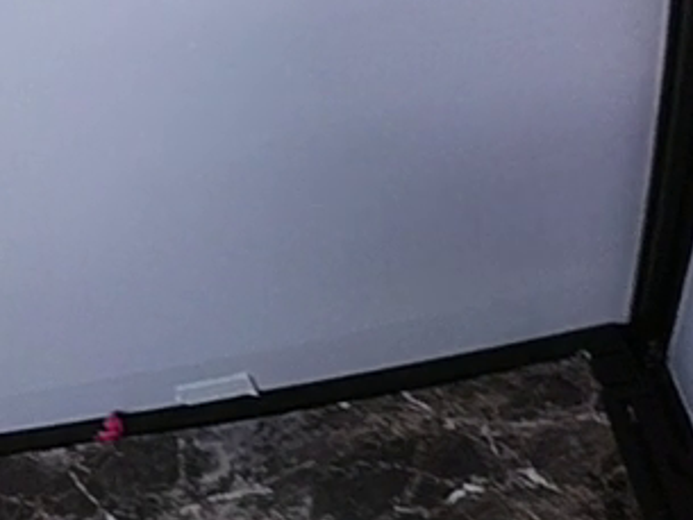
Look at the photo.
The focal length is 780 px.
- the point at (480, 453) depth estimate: 53.2 centimetres
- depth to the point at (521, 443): 53.1 centimetres
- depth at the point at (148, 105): 43.3 centimetres
